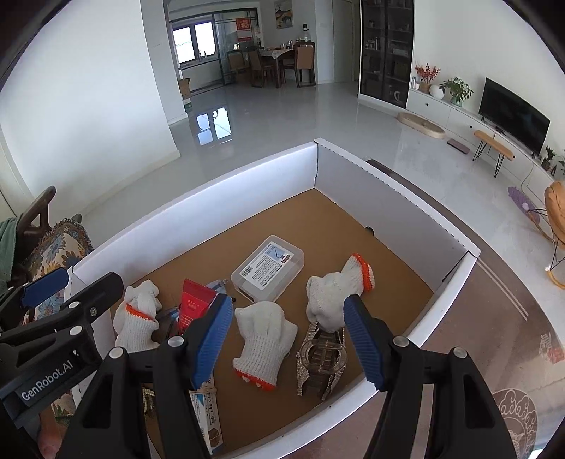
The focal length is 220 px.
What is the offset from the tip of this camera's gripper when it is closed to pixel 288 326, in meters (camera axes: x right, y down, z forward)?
(0.001, 0.053, 0.090)

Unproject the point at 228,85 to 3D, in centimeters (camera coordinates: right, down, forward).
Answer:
(-126.6, -342.3, 372.6)

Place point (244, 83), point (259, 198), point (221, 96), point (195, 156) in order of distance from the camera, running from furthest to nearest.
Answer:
1. point (244, 83)
2. point (221, 96)
3. point (195, 156)
4. point (259, 198)

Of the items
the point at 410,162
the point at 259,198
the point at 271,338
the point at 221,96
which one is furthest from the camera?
the point at 221,96

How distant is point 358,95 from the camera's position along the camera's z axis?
2515 millimetres

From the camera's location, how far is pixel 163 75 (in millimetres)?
1856

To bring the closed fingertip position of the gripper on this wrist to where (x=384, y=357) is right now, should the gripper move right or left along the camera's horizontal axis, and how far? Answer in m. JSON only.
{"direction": "right", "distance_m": 0.034}

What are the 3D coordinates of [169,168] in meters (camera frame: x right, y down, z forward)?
(-0.972, -0.613, 1.547)

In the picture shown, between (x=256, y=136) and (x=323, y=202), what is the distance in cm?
170.2

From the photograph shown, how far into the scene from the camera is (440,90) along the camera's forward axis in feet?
5.029

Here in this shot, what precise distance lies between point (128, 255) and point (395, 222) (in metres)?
0.372

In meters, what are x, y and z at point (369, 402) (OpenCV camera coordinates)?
(0.091, 0.176, 0.178)

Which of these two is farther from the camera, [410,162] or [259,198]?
[410,162]

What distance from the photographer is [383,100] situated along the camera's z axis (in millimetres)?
2253

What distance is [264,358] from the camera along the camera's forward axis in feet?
0.640

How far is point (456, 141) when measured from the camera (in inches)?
65.54

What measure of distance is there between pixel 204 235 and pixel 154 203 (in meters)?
1.253

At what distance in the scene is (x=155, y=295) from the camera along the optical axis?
252mm

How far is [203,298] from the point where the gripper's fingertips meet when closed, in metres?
0.127

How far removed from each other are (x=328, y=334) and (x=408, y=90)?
2.949m

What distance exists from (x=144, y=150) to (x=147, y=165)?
0.130 m

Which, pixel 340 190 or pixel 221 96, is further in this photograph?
pixel 221 96

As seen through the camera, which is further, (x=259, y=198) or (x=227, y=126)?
(x=227, y=126)

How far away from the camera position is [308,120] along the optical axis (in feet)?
6.476

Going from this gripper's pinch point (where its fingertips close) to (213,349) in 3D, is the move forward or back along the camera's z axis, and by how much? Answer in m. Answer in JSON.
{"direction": "back", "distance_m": 0.051}

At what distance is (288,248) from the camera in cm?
27.2

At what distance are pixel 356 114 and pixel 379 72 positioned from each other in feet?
2.976
